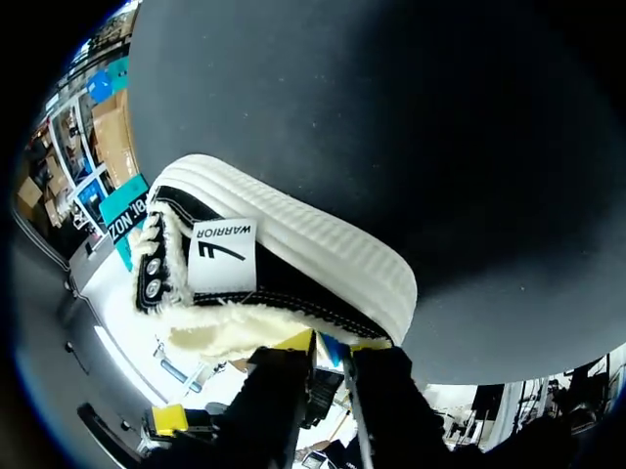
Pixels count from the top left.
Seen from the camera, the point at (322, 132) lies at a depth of eight centimetres.
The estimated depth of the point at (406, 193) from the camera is eight centimetres.
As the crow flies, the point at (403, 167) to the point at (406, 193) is one centimetre.
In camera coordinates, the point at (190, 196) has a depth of eleven centimetres.
